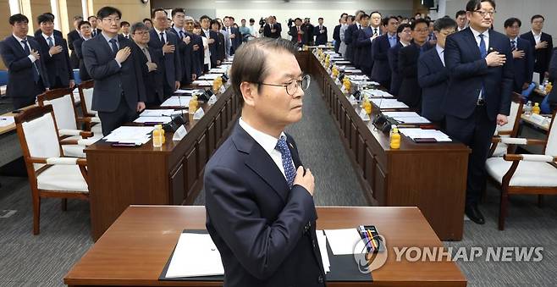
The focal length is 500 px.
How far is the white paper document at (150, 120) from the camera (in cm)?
400.4
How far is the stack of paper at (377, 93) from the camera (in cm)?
547.7
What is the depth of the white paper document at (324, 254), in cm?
166.9
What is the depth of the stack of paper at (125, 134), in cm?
346.7
